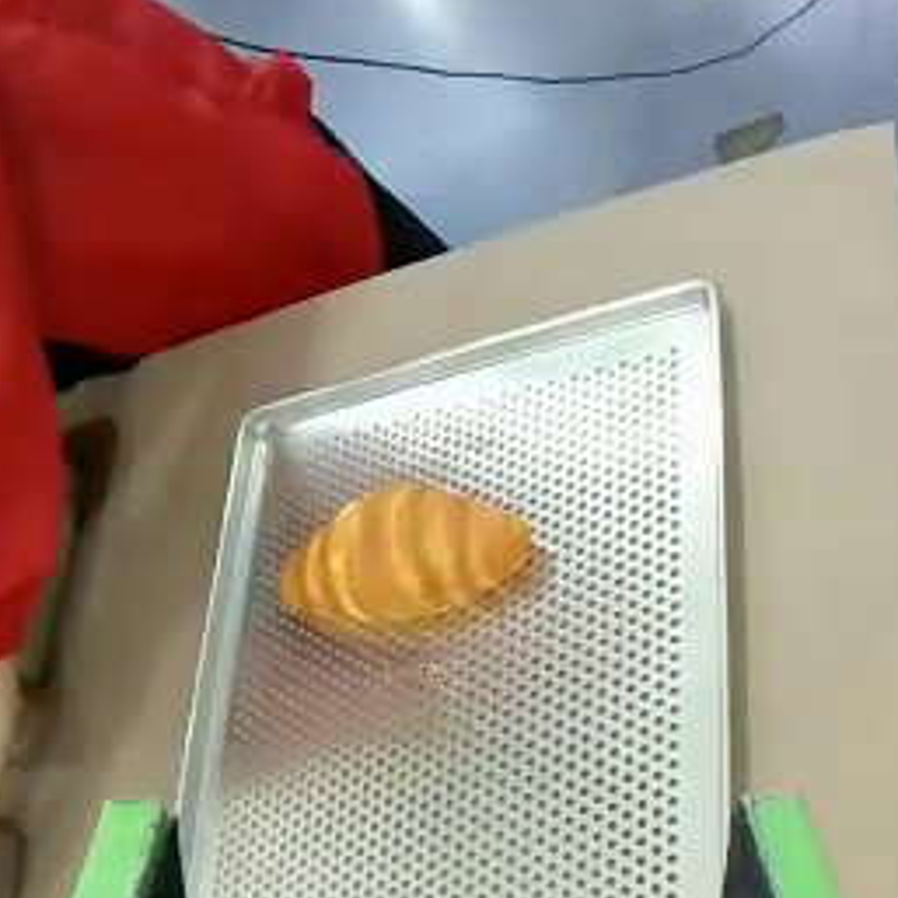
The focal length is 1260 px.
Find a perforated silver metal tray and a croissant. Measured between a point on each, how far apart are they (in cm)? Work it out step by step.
Perforated silver metal tray: pixel (459, 822), depth: about 56.7 cm
Croissant: pixel (414, 553), depth: about 60.1 cm
Difference in the image plane: about 12.4 cm
Depth difference = 60.1 - 56.7 = 3.4 cm
Distance = sqrt(difference in the image plane^2 + depth difference^2) = sqrt(12.4^2 + 3.4^2) = 12.9 cm
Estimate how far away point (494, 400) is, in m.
0.671
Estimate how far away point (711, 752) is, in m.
0.514
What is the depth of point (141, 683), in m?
0.725
